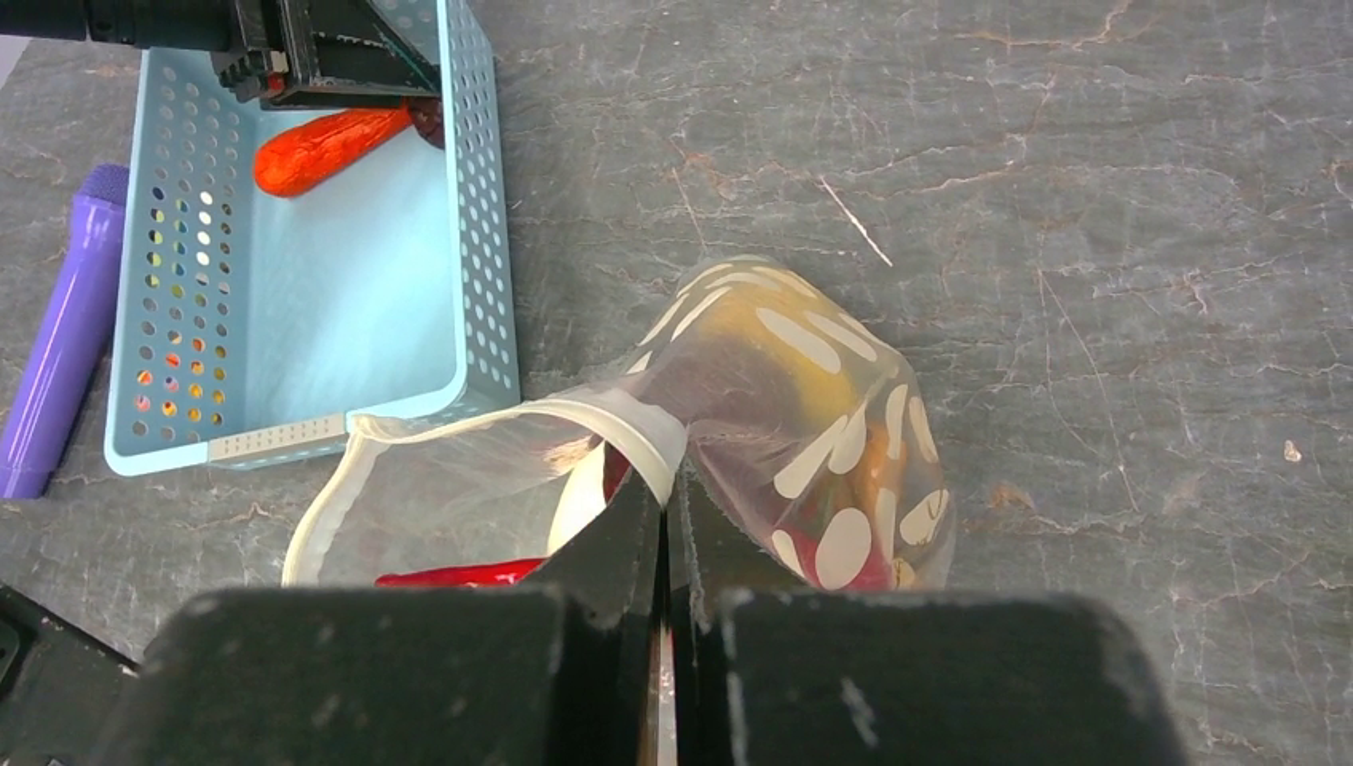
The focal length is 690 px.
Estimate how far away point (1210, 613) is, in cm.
30.2
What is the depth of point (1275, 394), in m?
0.32
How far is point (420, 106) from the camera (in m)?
0.42
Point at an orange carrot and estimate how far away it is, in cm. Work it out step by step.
Location: (307, 152)
Opposite edges: (257, 184), (383, 108)
Size in pixels = √((383 − 257)² + (184 − 108)²) = 147 px
Actual size ≈ 9.9 cm
Depth = focal length × actual size ÷ size in pixels = 690 × 9.9 ÷ 147 = 46.5 cm
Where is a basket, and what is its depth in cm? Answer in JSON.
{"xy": [316, 304], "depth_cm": 45.0}
